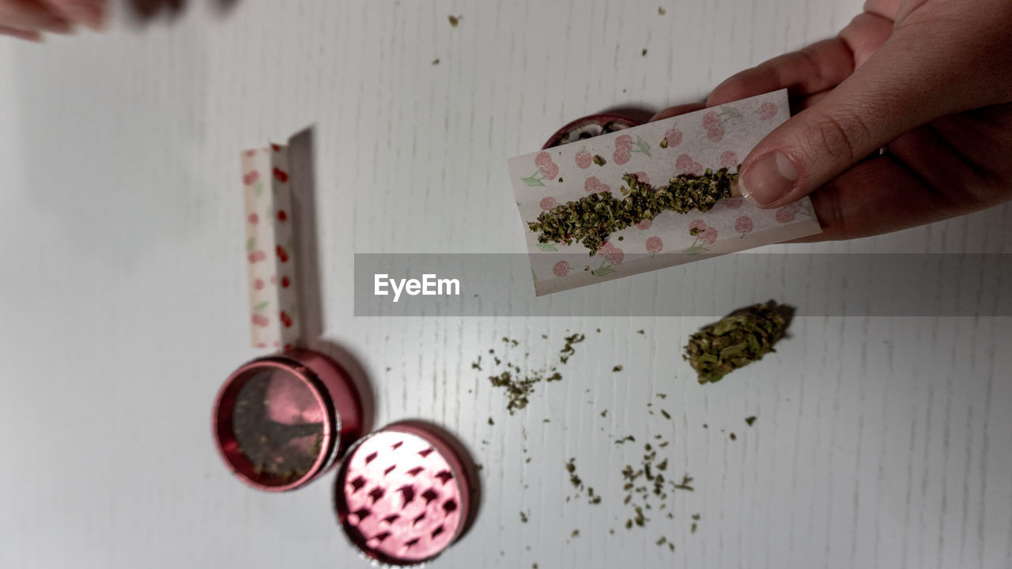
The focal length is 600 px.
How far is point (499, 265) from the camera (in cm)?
23.4
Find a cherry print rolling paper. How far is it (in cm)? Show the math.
Pixel: (654, 168)
Edges: (523, 226), (806, 198)
Size in the image = √((806 − 523)² + (226 − 198)²) = 284 px
Physical size ≈ 8.9 cm
Depth = focal length × physical size ÷ size in the image = 600 × 8.9 ÷ 284 = 18.8 cm
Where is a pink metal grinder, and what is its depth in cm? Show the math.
Pixel: (285, 420)
Edges: (221, 457), (350, 382)
Size in the image = √((350 − 221)² + (457 − 382)²) = 149 px
Physical size ≈ 5.8 cm
Depth = focal length × physical size ÷ size in the image = 600 × 5.8 ÷ 149 = 23.4 cm
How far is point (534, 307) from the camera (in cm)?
23.1
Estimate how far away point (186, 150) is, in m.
0.256
